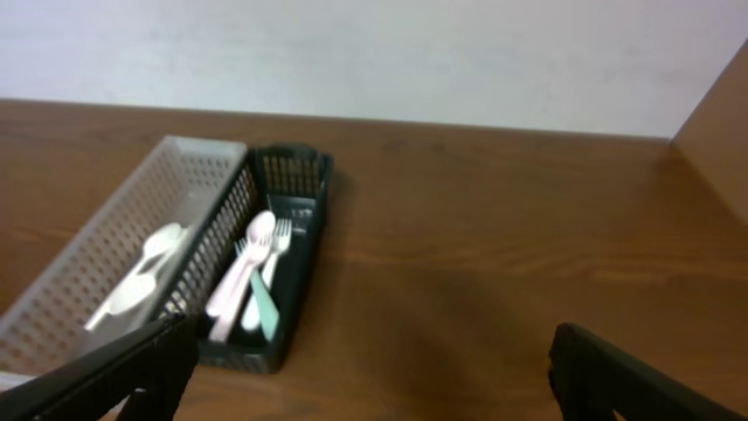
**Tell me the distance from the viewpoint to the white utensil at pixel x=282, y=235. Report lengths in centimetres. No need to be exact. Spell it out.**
fifty-two centimetres

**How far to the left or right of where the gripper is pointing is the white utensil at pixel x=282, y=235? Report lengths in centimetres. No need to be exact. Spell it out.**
twelve centimetres to the left

